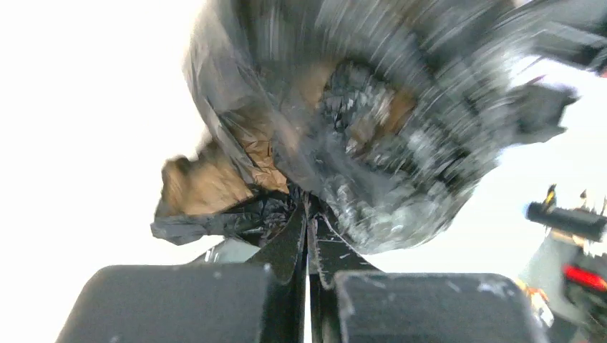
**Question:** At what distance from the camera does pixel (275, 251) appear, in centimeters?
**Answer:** Around 8.9 centimeters

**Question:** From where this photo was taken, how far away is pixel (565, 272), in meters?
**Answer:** Around 3.776 meters

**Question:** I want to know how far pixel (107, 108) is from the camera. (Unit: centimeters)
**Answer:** Around 26.1 centimeters

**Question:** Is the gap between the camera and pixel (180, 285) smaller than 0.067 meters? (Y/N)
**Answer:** Y

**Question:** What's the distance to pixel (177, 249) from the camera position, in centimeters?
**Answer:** Around 31.9 centimeters

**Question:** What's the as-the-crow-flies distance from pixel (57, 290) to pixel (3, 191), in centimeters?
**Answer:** Around 9.5 centimeters

